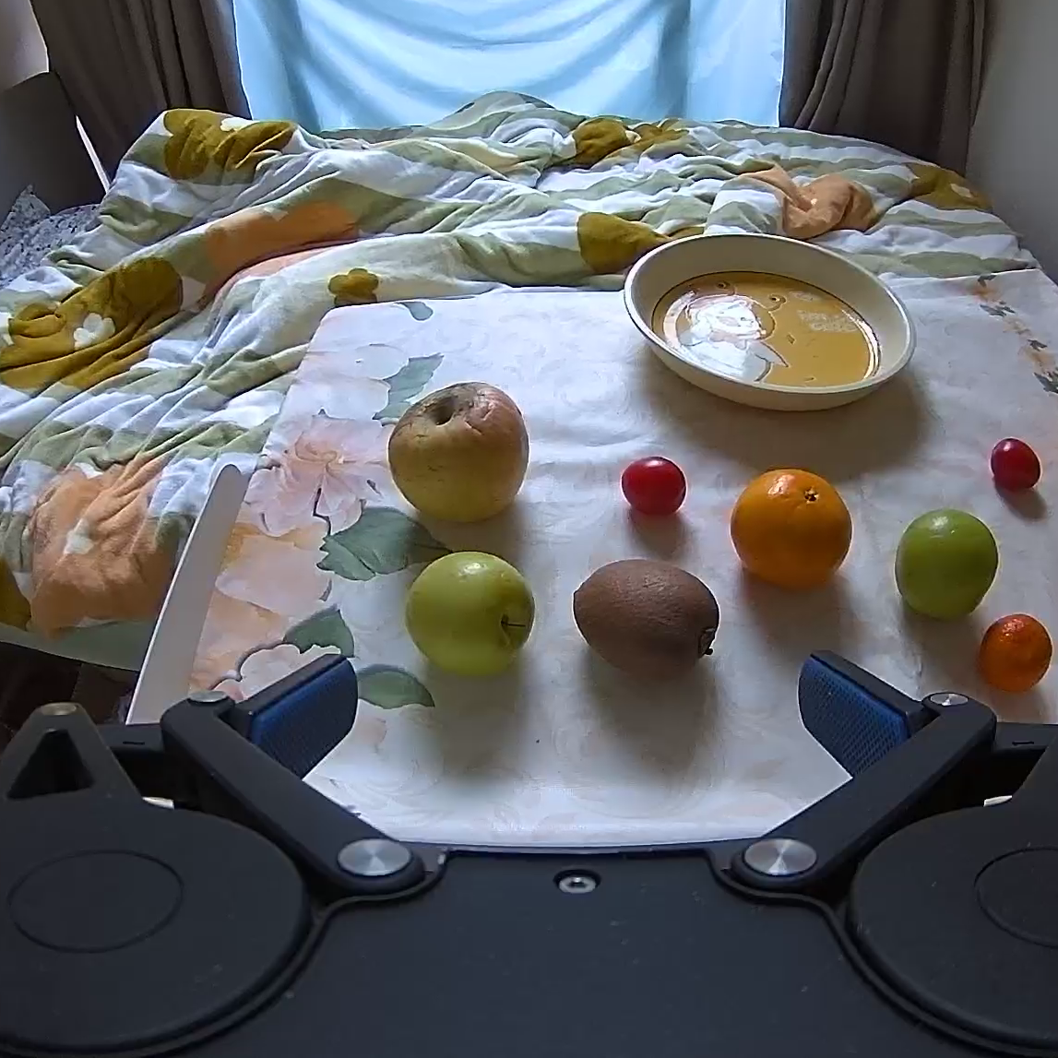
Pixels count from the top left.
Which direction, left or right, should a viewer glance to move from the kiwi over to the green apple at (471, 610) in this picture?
Left.

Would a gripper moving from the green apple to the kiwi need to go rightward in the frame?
Yes.

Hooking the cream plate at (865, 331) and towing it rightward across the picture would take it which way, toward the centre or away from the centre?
Away from the centre.

